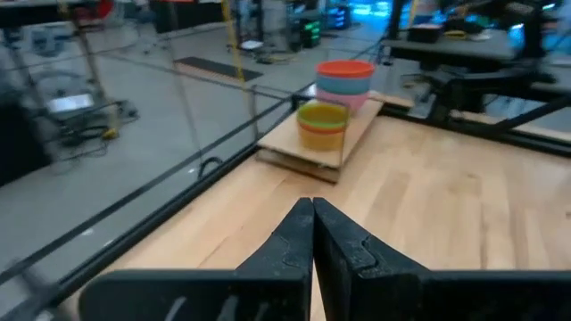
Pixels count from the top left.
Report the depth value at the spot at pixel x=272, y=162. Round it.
66 cm or so.
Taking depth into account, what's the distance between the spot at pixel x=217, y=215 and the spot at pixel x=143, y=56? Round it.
Estimated: 482 cm.
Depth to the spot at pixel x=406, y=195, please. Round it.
58 cm.
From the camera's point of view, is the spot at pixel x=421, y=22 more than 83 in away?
Nope.
